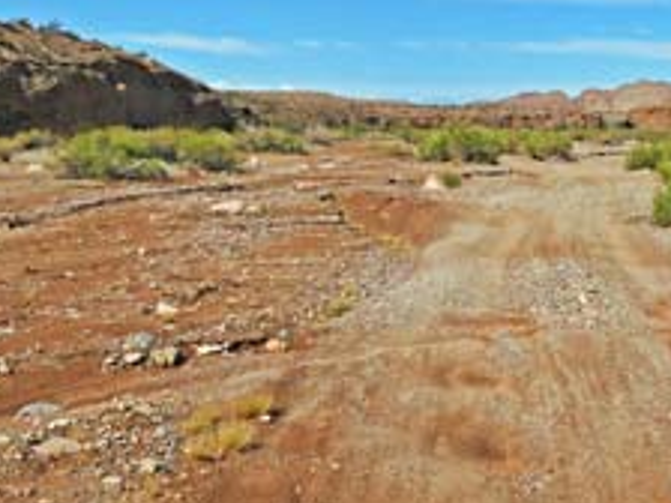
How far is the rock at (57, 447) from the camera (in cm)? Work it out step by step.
Endpoints: (32, 449), (83, 445)
Actual size ≈ 22.1 cm
Size in the image = √((83 - 32)² + (449 - 445)²) = 51 px
Focal length ≈ 1110 px
Depth = focal length × actual size / size in the image = 1110 × 22.1 / 51 = 481.0 cm
